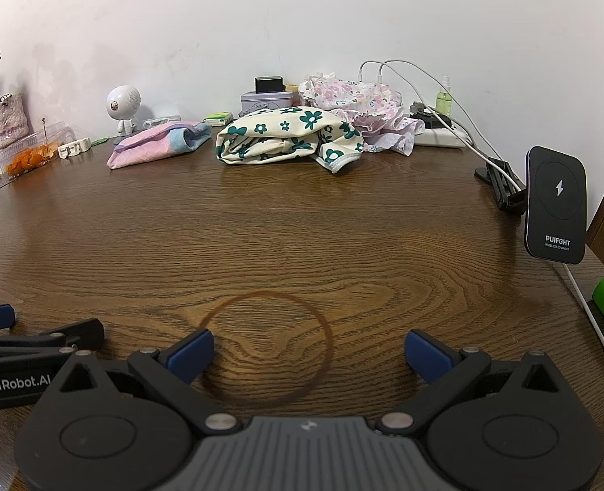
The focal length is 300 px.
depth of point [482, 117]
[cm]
58.1 centimeters
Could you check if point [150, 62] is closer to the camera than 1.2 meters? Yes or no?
yes
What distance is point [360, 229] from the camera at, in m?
0.249 meters
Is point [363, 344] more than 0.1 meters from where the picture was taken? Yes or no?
yes
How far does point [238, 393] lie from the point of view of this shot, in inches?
5.3 inches
